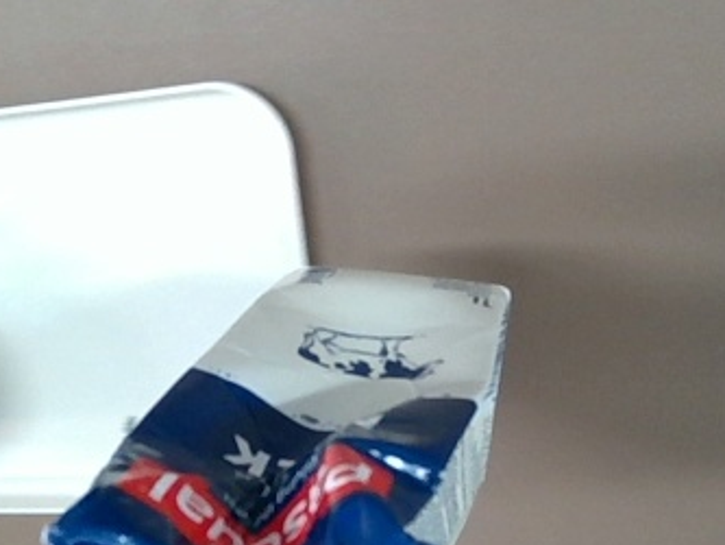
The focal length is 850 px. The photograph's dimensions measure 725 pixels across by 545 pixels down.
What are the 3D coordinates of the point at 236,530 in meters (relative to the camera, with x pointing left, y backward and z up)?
(0.018, -0.117, -0.037)

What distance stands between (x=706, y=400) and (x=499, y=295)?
0.197 meters

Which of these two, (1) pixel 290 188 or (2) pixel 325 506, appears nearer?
(2) pixel 325 506

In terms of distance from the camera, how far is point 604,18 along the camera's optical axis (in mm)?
367

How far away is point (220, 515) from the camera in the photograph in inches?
4.70

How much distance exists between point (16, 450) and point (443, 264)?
0.874 feet

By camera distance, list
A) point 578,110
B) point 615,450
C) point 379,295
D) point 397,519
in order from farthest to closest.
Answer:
point 615,450 → point 578,110 → point 379,295 → point 397,519

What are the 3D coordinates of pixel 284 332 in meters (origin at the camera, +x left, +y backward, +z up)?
(0.019, -0.205, -0.015)

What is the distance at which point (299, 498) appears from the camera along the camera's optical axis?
0.404 ft

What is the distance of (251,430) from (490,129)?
0.265 m

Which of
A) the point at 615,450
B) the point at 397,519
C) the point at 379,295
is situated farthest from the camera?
the point at 615,450

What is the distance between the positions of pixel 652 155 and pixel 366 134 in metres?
0.126

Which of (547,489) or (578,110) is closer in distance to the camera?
(578,110)

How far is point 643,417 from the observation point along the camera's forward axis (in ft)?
1.353

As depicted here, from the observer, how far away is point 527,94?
379 millimetres

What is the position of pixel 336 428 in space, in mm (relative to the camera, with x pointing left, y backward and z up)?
(5, -150, -28)

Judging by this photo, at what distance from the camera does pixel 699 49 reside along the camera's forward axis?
1.199 ft

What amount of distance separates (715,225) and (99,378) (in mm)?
314

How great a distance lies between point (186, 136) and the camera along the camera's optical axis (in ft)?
1.313

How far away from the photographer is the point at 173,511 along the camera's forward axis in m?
0.117

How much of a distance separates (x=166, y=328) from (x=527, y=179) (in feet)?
0.634

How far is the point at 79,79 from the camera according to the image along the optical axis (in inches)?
15.86

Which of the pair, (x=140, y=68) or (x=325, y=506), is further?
(x=140, y=68)
